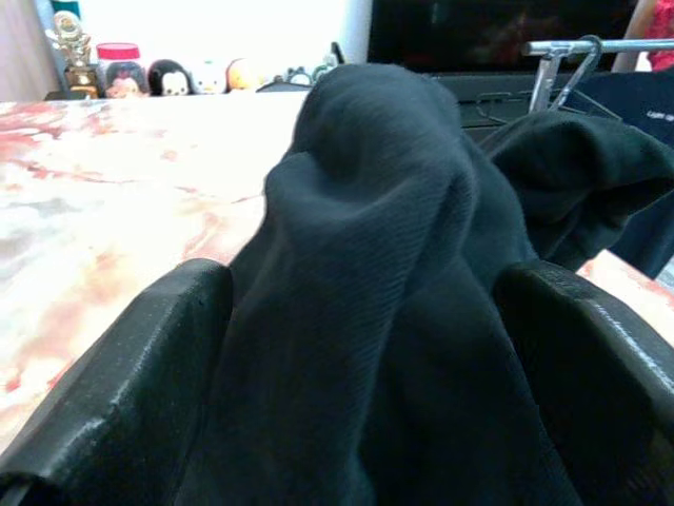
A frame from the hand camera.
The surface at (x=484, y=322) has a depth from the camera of 0.09 meters.
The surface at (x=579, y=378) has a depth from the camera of 0.07 meters.
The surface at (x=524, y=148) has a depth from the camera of 0.15 meters.
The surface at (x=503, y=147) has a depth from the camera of 0.16 meters.
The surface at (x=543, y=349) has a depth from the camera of 0.08 meters.
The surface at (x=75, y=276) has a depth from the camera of 0.27 meters.
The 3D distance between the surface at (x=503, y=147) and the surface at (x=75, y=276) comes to 0.26 meters.
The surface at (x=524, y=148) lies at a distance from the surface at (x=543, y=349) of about 0.10 meters.
